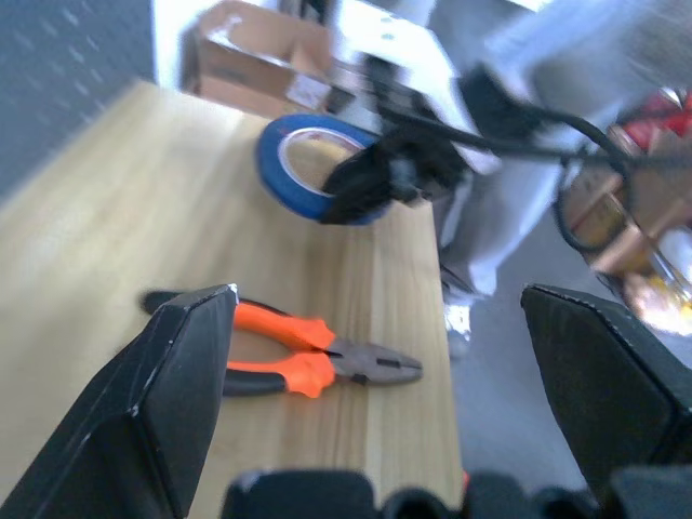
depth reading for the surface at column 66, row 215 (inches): 10
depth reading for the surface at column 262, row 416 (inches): 8
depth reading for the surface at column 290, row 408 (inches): 9
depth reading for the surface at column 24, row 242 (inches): 9
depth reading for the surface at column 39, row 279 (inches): 9
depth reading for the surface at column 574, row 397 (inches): 3
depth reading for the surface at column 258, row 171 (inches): 13
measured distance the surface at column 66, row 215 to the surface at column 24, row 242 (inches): 1
